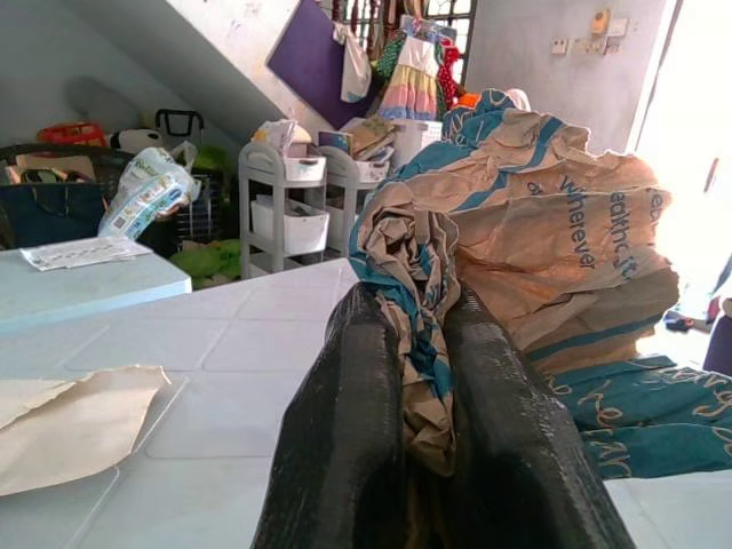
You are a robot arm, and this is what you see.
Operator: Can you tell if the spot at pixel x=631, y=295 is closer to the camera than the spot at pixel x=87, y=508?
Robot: yep
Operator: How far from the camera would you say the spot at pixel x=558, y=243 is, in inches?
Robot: 4.2 in
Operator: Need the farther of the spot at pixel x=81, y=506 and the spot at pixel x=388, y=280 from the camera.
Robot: the spot at pixel x=81, y=506
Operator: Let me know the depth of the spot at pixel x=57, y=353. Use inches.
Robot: 15.7 in
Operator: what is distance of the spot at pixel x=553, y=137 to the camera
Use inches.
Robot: 4.8 in
